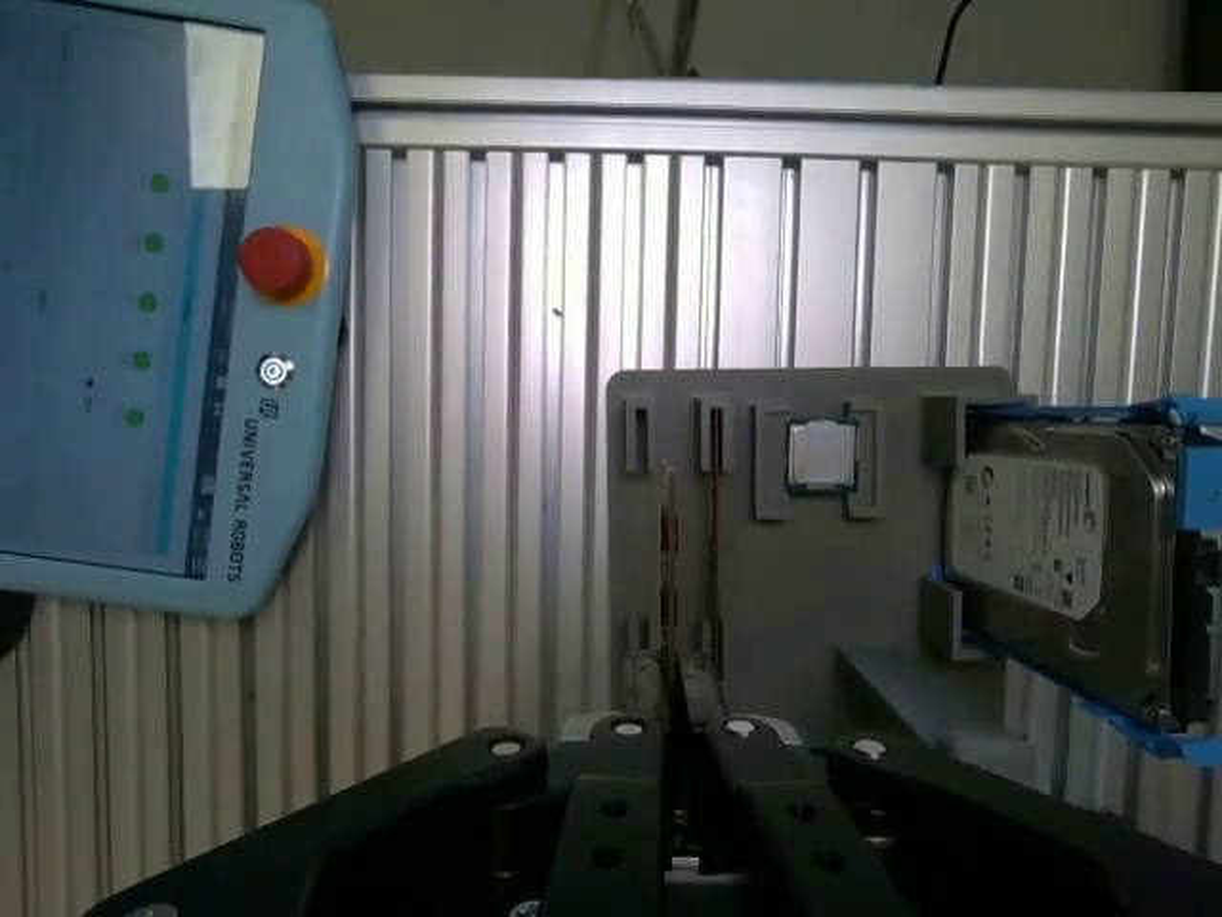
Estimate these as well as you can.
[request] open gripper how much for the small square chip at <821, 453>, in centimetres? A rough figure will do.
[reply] Around 3 centimetres across.
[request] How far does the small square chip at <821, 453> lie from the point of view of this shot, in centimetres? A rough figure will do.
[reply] About 37 centimetres.
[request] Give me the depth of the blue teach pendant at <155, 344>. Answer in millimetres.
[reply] The camera is 357 millimetres from the blue teach pendant at <155, 344>.
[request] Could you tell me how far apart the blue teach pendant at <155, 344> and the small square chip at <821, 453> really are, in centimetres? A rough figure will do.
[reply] Just about 33 centimetres.
